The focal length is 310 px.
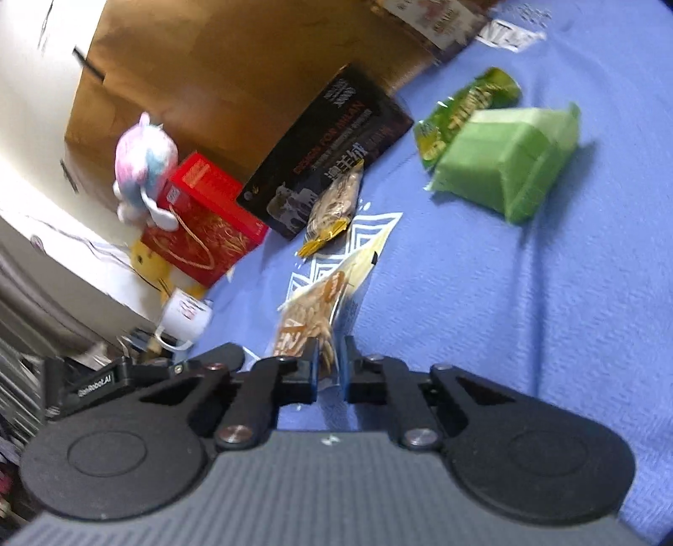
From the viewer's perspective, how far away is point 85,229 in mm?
742

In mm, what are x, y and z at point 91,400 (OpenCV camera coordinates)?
(-142, 79, 135)

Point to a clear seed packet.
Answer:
(313, 313)

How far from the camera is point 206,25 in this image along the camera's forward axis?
352 millimetres

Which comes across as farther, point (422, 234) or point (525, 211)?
point (422, 234)

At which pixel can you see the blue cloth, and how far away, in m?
(484,303), 0.111 m

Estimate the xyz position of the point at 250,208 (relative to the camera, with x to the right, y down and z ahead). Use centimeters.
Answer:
(-9.1, -7.0, 35.2)

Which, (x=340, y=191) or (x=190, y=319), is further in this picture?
(x=190, y=319)

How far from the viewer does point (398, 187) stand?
215 mm

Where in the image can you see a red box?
(202,219)

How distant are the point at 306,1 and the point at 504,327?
475 mm

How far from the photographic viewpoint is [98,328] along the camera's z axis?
88.1 centimetres

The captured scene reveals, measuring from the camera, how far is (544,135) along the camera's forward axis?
96 mm

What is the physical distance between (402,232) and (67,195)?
37.67 inches

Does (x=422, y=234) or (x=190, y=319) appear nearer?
(x=422, y=234)

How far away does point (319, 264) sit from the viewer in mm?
260

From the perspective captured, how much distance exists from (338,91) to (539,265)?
0.232 m

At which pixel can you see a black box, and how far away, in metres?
[332, 147], 0.289 metres

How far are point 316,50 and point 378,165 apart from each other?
269 mm

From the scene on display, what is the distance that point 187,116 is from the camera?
0.485 meters

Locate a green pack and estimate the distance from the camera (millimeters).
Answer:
(511, 160), 104 millimeters

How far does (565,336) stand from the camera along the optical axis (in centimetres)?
7.7
